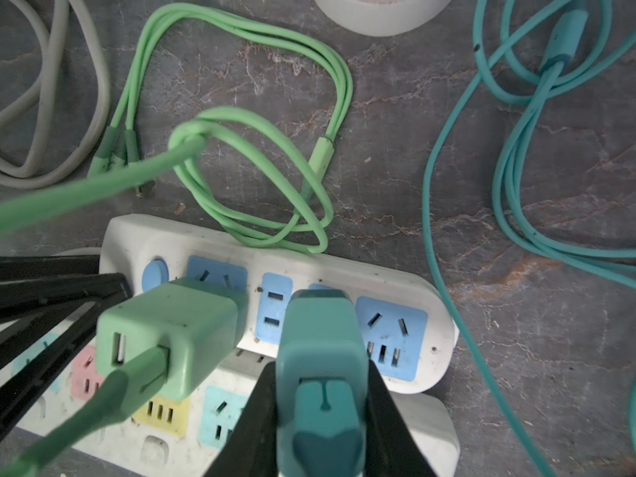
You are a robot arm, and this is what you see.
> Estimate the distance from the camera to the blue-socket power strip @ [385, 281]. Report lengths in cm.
In this image, the depth of the blue-socket power strip @ [385, 281] is roughly 13.0 centimeters.
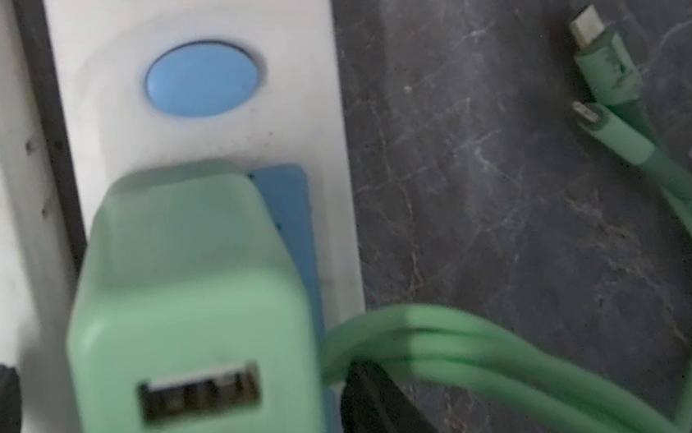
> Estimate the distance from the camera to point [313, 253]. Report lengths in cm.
In this image, the depth of point [313, 253] is roughly 11.0 centimeters.
